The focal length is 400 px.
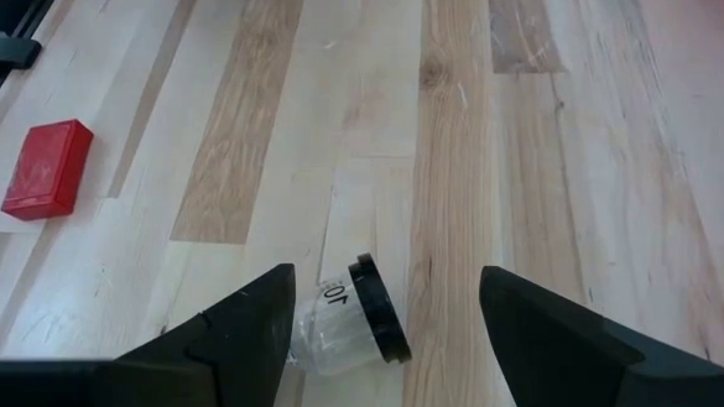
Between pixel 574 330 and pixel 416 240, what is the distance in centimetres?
13.3

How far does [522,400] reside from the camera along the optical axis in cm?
8.5

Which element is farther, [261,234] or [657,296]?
[261,234]

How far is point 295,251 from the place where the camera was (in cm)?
20.7

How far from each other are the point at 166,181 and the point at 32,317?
10.1 centimetres

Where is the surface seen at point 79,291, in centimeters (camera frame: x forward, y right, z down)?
(21.3, -15.5, 4.8)

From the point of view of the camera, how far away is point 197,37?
11.63 inches

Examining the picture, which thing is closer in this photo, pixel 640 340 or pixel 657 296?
pixel 640 340

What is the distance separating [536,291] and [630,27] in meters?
0.233

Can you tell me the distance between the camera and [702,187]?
0.194 m

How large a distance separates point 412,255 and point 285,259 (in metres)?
0.065

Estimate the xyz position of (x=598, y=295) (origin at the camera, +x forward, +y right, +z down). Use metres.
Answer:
(0.178, 0.104, 0.040)

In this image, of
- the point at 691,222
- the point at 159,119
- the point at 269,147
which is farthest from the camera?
the point at 159,119

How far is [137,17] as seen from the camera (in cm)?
31.7

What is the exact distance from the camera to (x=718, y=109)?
21.1 centimetres

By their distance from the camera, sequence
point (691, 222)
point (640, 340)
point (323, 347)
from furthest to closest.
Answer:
point (691, 222), point (323, 347), point (640, 340)

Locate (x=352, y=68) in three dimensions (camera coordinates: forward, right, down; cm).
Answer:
(26.0, -0.7, -8.7)

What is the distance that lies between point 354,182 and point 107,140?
0.173m

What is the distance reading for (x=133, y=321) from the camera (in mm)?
201

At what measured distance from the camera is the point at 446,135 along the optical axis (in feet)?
0.745

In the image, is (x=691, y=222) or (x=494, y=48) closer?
(x=691, y=222)

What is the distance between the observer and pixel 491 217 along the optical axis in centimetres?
20.1

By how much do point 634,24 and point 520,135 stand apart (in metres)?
0.107
